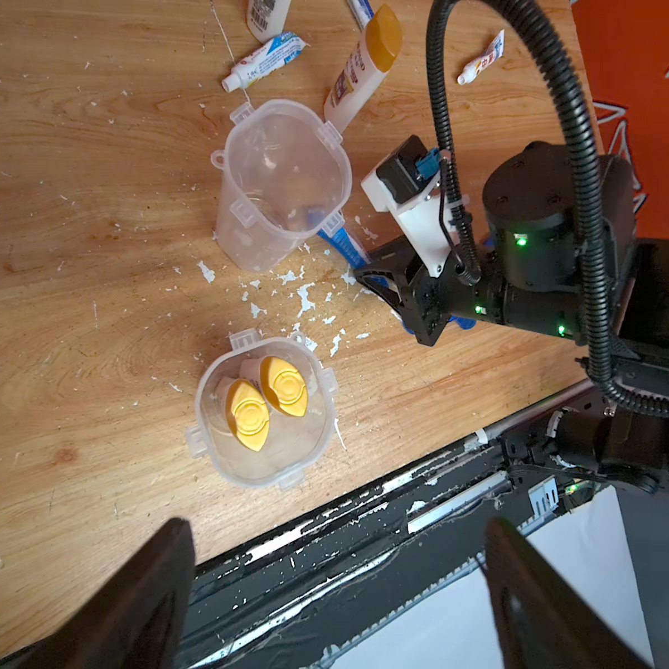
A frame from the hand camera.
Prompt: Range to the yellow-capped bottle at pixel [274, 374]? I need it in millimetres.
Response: It's about 237 mm away.

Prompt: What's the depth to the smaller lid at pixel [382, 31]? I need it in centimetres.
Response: Around 29.8 cm.

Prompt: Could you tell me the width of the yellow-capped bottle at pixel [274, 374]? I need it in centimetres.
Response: I'd say 2.7 cm.

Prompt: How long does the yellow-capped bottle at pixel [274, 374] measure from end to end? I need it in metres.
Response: It measures roughly 0.045 m.

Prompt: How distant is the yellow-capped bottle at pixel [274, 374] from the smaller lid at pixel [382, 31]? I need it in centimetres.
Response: Around 26.6 cm.

